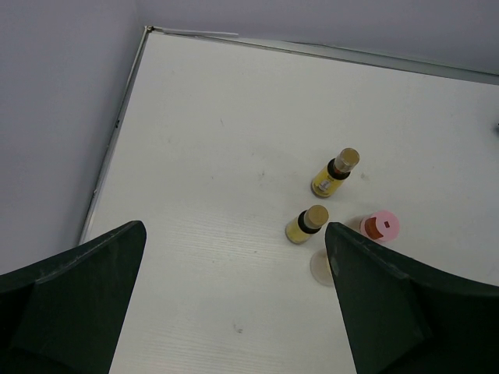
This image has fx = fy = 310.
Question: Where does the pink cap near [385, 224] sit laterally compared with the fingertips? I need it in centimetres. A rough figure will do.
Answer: Just about 21 cm right.

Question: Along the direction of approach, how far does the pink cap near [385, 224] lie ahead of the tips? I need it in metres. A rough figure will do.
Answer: 0.17 m in the pointing direction.

